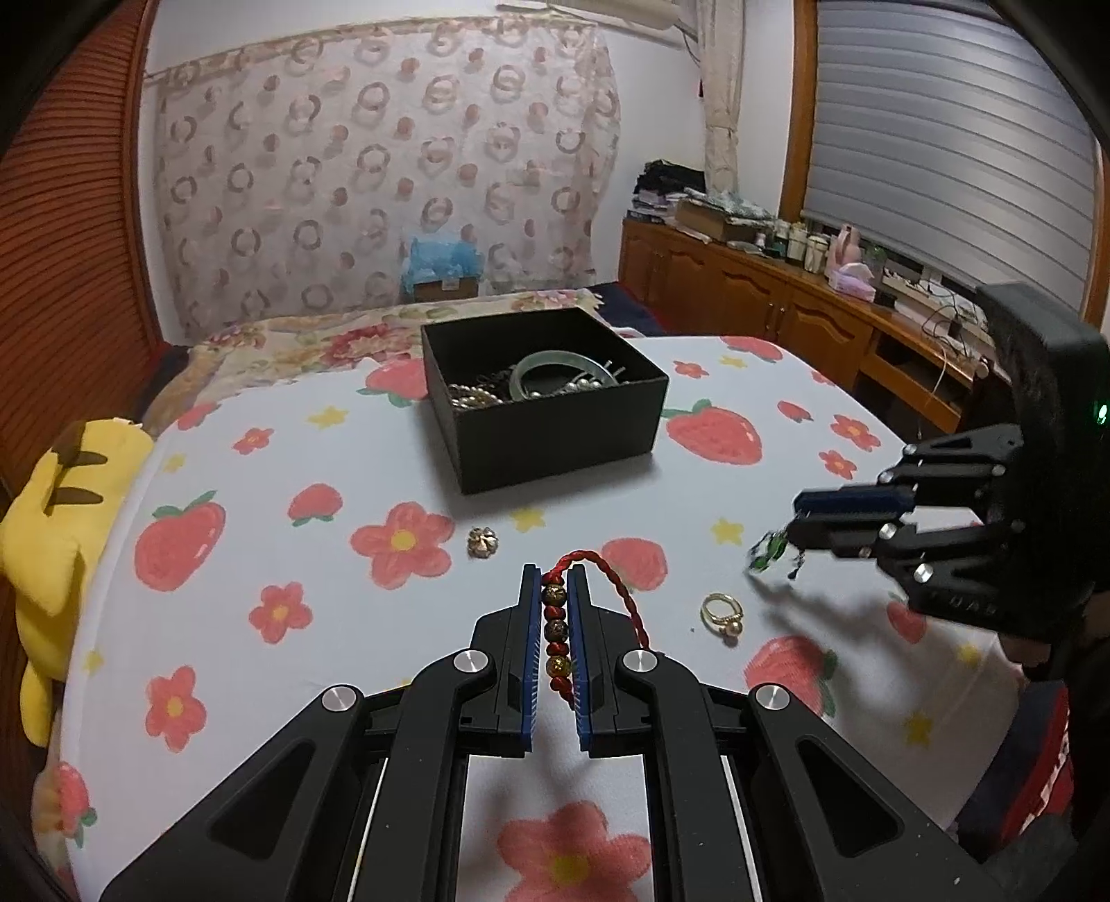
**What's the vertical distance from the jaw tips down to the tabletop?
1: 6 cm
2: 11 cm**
1

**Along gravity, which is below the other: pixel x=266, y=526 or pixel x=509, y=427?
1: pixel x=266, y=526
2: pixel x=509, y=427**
1

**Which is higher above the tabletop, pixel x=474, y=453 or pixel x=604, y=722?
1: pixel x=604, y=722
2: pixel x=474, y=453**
1

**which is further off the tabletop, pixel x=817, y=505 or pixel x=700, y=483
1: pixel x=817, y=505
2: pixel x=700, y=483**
1

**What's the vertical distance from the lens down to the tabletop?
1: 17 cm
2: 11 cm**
1

